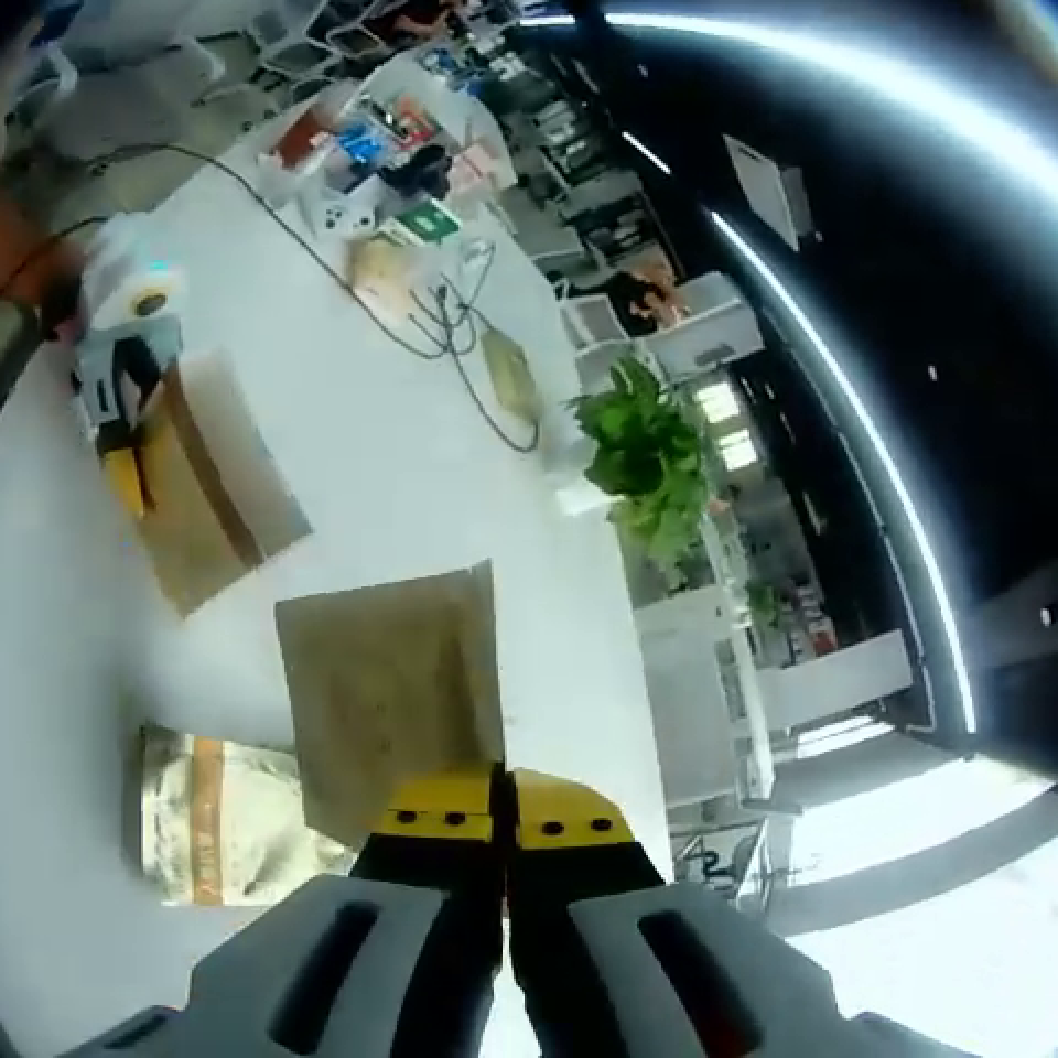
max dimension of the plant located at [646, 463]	0.30 m
